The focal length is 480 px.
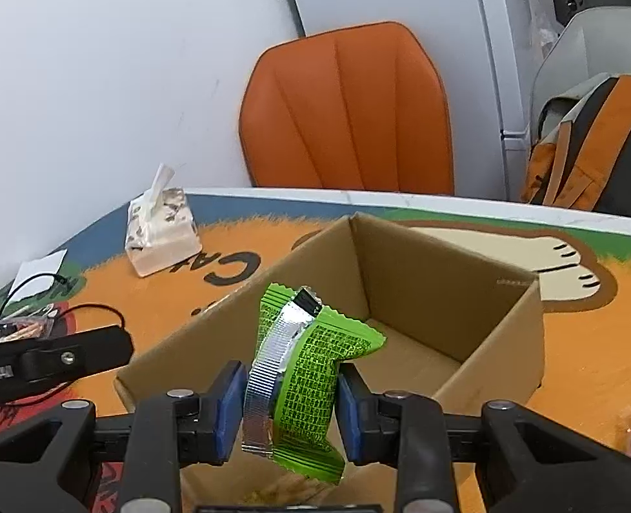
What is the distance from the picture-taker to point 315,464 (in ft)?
0.407

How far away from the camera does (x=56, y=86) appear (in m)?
0.732

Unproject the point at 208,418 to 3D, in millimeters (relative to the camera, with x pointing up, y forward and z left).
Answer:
(-34, 97, 22)

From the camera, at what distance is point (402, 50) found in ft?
3.231

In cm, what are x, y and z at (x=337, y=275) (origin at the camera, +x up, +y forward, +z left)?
(-1.4, 36.1, -1.6)

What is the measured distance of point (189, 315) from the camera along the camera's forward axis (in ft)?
1.599

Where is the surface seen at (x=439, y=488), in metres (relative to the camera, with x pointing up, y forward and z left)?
(-0.034, 0.064, -0.019)

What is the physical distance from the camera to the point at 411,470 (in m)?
0.070

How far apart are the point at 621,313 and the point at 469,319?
149mm

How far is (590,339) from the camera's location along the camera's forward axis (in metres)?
0.322

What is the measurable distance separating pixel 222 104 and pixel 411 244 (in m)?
0.843

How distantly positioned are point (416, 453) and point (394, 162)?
1.058 m

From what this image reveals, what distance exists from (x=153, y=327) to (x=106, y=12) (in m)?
0.659

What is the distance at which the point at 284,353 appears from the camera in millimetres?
126

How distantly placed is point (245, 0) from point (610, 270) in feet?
3.331

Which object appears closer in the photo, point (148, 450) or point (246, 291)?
point (148, 450)

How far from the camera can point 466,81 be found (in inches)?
40.62

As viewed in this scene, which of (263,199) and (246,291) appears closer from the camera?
(246,291)

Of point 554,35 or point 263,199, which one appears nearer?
point 263,199

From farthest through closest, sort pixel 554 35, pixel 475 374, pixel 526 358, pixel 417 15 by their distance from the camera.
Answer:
pixel 554 35 → pixel 417 15 → pixel 526 358 → pixel 475 374

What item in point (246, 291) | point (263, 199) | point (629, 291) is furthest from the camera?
point (263, 199)

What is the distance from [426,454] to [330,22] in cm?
120.8

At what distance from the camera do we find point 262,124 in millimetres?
1076
